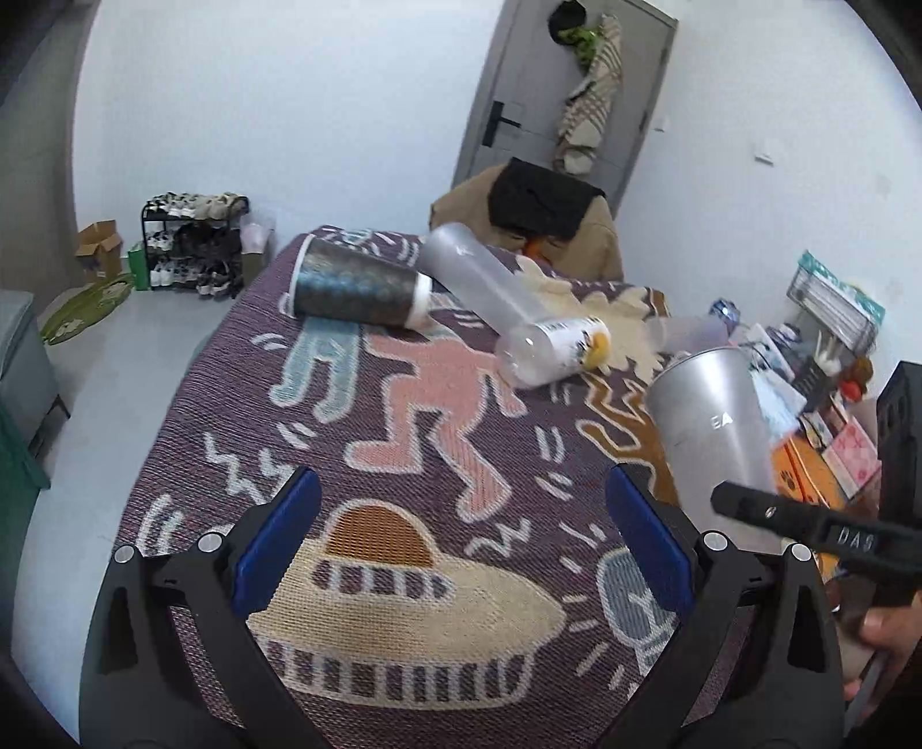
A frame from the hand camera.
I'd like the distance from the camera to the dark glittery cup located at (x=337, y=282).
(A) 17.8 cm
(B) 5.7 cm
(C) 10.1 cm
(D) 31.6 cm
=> (D) 31.6 cm
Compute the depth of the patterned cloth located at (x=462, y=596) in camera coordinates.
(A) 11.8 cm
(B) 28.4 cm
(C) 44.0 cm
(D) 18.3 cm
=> (D) 18.3 cm
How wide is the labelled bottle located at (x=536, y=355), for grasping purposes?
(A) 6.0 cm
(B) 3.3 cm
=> (A) 6.0 cm
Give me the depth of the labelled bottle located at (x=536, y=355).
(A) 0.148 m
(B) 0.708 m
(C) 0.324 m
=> (C) 0.324 m
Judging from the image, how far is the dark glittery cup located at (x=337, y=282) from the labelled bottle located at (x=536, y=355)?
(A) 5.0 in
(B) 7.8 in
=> (B) 7.8 in
